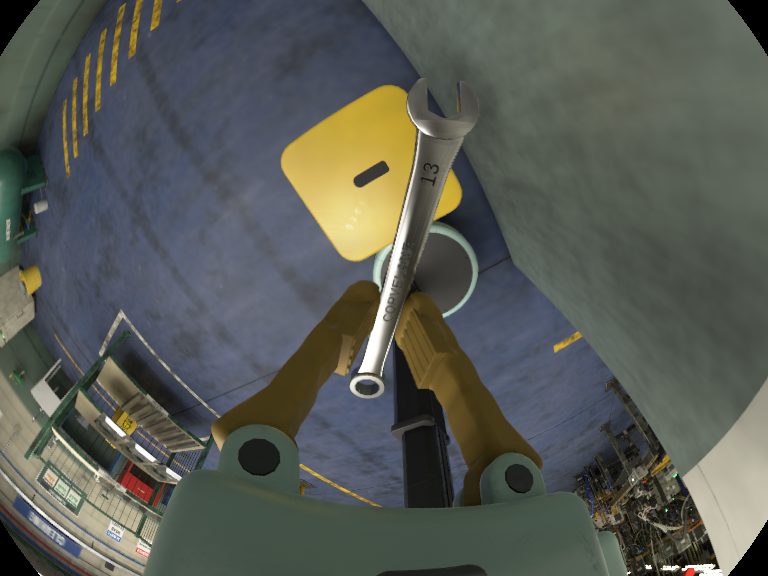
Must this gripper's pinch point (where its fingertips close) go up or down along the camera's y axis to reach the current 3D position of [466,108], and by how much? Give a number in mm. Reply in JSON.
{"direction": "up", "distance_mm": 84}

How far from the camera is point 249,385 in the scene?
165.4 centimetres

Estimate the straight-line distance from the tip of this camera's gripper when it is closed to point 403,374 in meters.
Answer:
0.494

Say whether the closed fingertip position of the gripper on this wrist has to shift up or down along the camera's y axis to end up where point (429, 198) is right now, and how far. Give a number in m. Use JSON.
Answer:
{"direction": "up", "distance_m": 0.049}

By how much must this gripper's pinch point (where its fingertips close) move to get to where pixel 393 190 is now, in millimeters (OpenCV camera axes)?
(15, -190, 338)

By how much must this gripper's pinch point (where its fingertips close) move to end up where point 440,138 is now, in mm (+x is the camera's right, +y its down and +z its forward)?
(20, -71, -40)

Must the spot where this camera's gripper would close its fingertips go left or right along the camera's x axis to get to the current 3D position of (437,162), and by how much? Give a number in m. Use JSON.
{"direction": "right", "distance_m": 0.019}

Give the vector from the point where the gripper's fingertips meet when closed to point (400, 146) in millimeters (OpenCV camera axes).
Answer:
(27, -264, 301)

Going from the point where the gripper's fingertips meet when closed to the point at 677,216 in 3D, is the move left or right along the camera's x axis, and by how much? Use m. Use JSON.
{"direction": "right", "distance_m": 0.362}

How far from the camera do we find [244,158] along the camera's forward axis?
39.55 inches

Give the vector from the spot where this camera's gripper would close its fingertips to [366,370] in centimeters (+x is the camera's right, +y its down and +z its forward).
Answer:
(-1.2, 3.5, 1.3)

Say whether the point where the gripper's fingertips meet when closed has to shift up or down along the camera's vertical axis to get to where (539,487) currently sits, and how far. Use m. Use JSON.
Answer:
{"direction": "down", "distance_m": 0.041}

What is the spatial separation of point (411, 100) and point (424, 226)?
5.3 cm

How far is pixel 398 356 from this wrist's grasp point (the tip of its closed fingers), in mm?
545

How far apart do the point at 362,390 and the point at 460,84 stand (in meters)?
0.168

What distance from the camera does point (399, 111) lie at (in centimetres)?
40.6

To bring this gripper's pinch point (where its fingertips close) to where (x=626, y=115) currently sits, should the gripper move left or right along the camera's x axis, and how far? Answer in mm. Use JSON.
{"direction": "right", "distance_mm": 297}

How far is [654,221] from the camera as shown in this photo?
9.14 inches

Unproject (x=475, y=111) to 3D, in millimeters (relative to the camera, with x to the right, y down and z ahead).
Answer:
(37, -71, 89)
